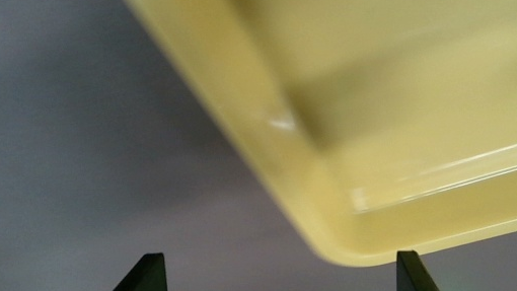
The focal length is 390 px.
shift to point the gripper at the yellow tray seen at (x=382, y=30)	5 cm to the right, 10 cm up.
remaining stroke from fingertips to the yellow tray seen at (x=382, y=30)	4 cm.
